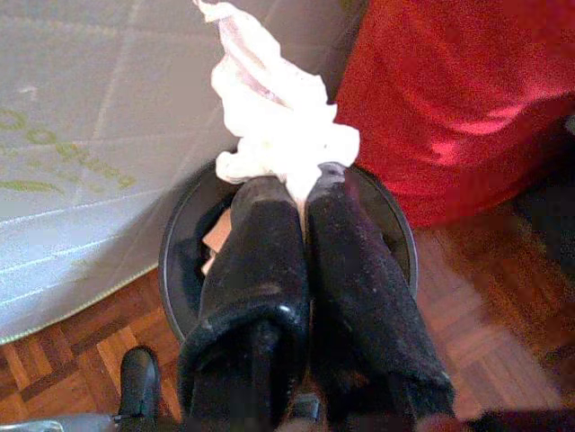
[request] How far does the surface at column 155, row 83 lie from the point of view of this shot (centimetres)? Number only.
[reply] 25.4
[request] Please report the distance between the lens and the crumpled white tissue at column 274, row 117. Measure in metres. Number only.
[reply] 0.093
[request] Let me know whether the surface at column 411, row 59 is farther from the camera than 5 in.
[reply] Yes.
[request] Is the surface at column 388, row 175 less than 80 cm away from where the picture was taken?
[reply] Yes.
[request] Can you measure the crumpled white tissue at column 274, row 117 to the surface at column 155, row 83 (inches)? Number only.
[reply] 7.7
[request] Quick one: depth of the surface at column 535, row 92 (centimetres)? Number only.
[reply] 19.7
